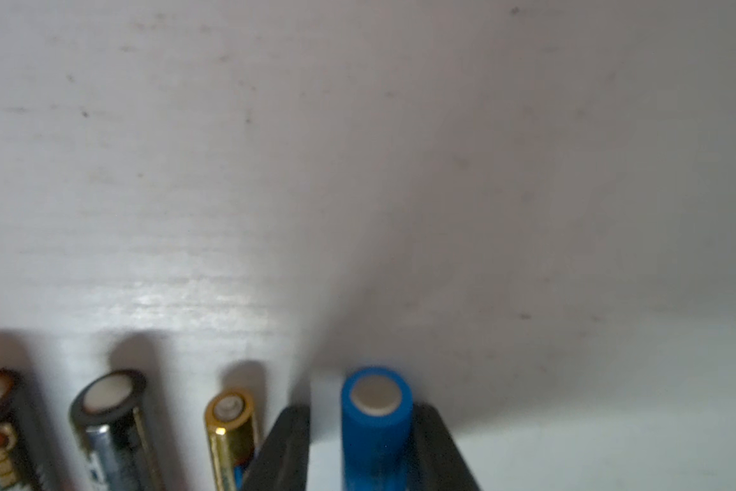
TCP lateral offset to the blue battery @ column 374, row 460: right: 0.4 centimetres
